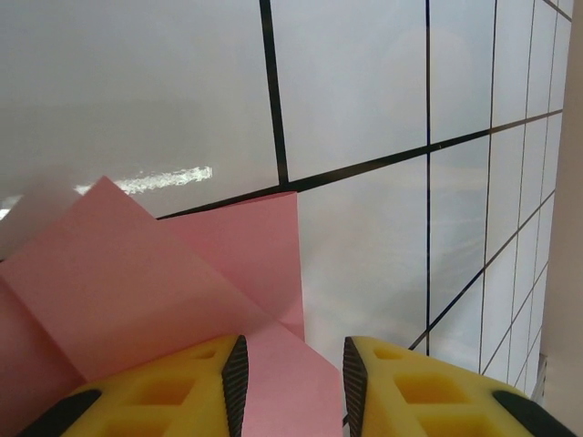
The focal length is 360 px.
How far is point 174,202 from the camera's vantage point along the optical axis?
81 millimetres

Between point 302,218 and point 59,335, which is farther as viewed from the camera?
point 302,218

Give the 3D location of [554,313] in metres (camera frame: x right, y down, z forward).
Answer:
(0.425, 0.150, 0.573)

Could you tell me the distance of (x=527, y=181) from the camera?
13.51 inches

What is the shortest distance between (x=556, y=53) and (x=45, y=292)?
48.4cm

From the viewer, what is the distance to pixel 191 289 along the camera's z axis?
0.086m

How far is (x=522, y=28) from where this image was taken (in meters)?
0.271

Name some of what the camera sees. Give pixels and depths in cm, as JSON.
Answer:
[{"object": "paper", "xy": [137, 274], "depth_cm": 7.6}]

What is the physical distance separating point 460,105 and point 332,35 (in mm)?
116

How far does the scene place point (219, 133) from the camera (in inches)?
3.45

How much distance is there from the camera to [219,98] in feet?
0.284

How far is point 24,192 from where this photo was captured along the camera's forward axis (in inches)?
2.39

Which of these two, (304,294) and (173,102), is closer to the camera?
(173,102)

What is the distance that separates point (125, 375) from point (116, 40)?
2.54 inches

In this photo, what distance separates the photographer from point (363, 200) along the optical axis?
0.452 ft

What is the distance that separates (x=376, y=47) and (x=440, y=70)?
5.9 cm

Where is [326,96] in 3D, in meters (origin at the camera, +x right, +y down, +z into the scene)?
(0.012, -0.039, 0.115)

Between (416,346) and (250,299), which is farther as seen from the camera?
(416,346)
